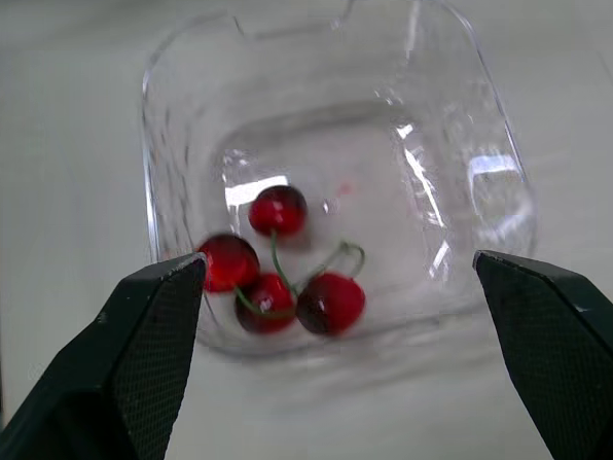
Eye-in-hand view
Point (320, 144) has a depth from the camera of 9 inches.
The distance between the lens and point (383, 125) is 9 inches.
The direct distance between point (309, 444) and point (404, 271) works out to 4 inches.
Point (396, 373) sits 8 inches from the camera.
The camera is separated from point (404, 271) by 8 inches.
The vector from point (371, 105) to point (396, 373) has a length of 6 inches.
